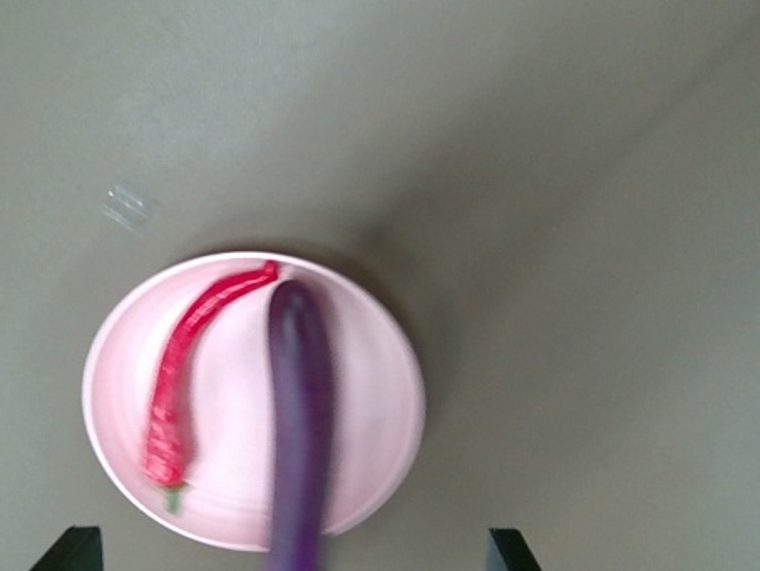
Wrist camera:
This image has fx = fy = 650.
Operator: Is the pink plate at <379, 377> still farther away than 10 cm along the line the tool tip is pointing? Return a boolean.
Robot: True
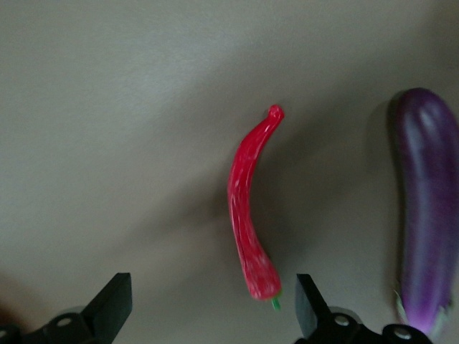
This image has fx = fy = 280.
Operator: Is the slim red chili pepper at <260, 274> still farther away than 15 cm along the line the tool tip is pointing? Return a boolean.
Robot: False
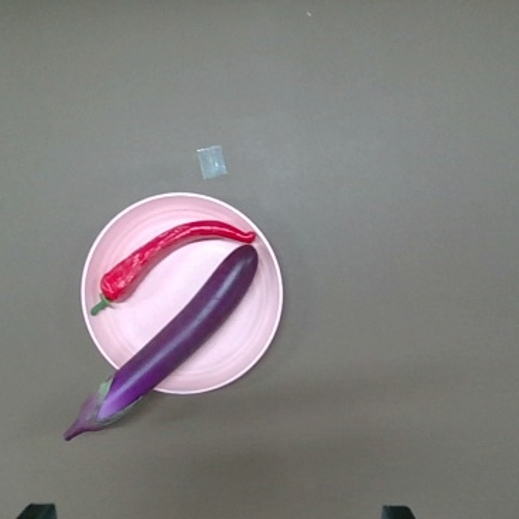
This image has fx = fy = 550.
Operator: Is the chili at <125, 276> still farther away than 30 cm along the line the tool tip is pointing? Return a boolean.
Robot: True
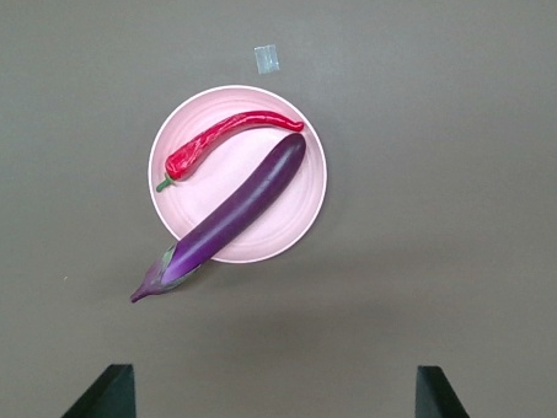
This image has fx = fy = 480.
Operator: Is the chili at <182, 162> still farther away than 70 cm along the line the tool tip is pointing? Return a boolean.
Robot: False
